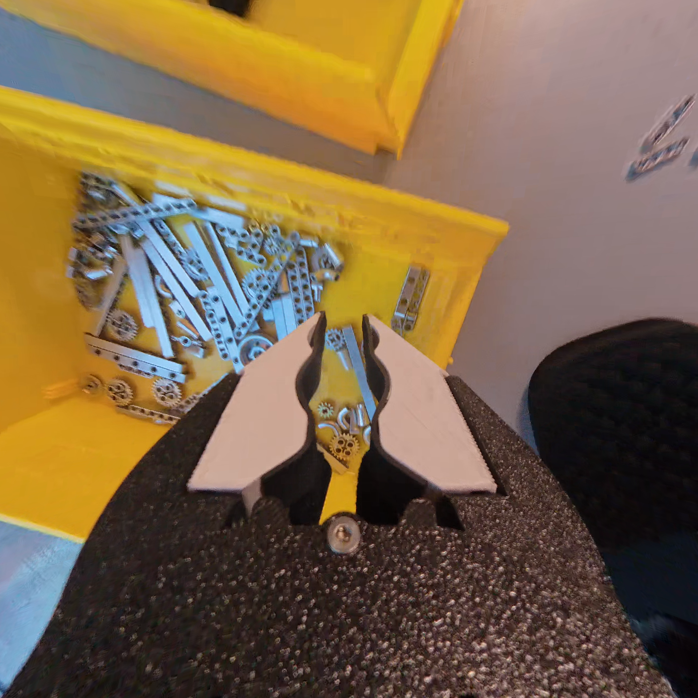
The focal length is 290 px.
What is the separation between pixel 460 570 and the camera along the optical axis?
0.048m

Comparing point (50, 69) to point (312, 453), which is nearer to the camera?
point (312, 453)

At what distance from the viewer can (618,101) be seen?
0.595 feet

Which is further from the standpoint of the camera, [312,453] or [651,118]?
[651,118]

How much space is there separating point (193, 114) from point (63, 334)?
0.191 m

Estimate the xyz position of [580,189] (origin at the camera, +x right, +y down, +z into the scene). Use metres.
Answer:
(0.153, -0.106, 0.194)

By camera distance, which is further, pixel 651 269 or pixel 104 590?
pixel 651 269

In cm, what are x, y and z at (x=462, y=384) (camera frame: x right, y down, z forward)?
(3.6, 1.1, 9.3)

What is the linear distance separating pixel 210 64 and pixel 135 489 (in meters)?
0.190

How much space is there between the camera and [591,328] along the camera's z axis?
21.4cm

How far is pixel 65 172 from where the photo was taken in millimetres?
199

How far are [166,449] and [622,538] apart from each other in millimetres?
336

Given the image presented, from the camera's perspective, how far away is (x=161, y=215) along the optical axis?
0.204m

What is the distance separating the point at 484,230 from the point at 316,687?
0.131 meters

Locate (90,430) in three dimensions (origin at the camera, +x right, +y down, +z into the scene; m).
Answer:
(-0.199, 0.063, 0.226)

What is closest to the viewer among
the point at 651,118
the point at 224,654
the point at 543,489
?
the point at 224,654

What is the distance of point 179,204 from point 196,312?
74mm

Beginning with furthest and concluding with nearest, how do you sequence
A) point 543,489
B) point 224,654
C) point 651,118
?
point 651,118 → point 543,489 → point 224,654

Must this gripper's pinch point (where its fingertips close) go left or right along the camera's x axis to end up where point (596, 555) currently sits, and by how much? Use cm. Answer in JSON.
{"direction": "right", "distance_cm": 4.5}

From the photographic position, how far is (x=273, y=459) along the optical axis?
0.227ft

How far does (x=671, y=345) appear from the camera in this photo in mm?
195

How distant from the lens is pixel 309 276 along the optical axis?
8.36 inches

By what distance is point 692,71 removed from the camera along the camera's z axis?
0.175 metres

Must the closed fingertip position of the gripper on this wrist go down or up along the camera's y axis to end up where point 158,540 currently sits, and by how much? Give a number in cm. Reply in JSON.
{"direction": "down", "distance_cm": 5.0}

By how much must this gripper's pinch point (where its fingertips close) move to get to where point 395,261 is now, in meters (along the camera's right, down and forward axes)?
(0.033, -0.049, 0.057)

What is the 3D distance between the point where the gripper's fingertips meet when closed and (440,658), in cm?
12.7

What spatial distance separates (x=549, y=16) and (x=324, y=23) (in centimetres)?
13.4
